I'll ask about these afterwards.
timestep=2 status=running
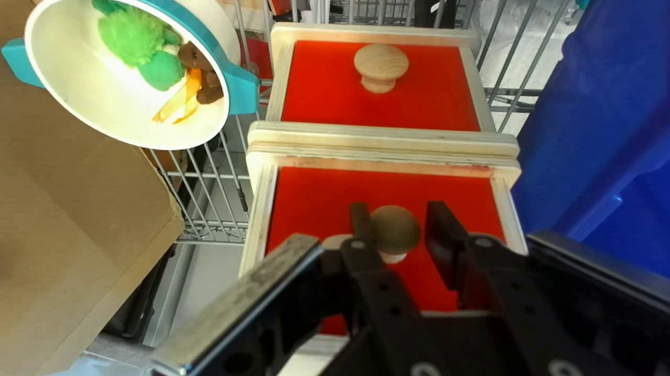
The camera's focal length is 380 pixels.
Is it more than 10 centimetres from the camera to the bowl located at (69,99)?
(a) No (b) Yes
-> b
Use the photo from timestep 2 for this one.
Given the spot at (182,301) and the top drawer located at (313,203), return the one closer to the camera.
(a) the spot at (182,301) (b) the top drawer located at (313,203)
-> b
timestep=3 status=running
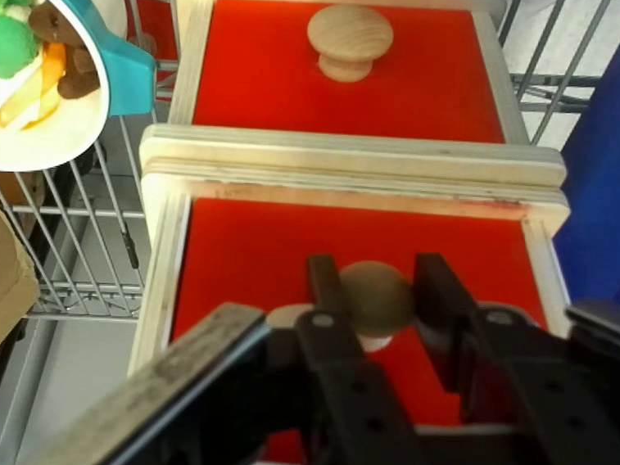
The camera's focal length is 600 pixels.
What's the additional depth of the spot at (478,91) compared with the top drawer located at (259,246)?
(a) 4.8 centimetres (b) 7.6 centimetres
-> a
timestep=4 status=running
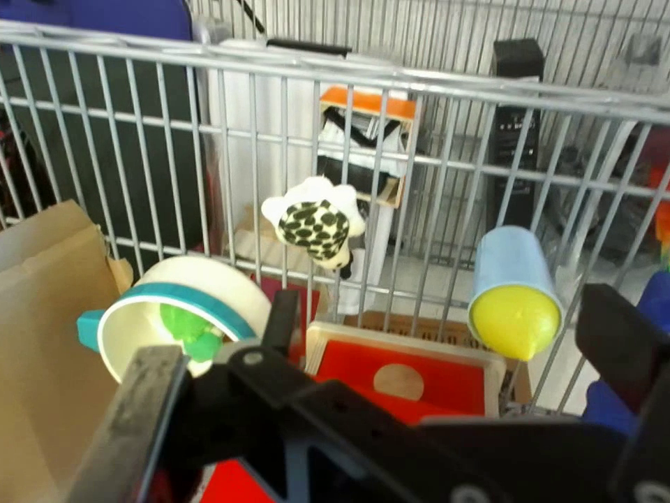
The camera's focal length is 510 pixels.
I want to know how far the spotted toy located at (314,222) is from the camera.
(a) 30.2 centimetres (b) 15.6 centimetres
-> a
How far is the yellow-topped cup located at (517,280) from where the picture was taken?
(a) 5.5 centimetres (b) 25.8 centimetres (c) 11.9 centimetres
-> b
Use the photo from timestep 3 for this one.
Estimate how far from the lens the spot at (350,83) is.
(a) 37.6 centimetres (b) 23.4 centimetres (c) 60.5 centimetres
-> b
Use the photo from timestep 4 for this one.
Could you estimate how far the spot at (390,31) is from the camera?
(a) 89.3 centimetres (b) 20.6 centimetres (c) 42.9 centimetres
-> a
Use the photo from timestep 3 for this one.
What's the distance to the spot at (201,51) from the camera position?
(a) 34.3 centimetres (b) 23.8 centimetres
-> b
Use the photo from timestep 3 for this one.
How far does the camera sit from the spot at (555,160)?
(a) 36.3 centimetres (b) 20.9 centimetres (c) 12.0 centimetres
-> b
